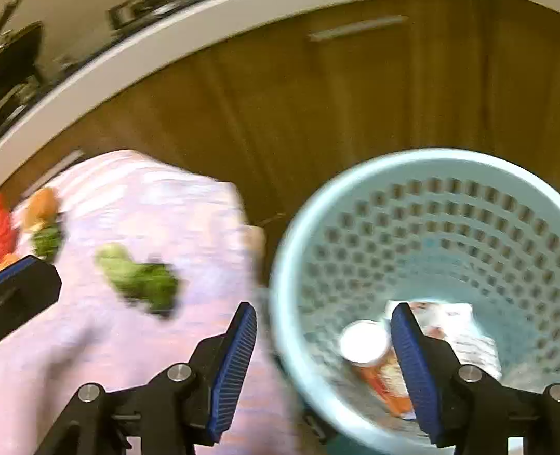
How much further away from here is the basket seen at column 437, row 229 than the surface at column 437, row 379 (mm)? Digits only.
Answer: 264
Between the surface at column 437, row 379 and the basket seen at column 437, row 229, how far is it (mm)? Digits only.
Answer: 300
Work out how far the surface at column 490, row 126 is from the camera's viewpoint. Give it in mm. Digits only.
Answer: 491
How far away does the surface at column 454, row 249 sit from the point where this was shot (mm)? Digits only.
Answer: 345
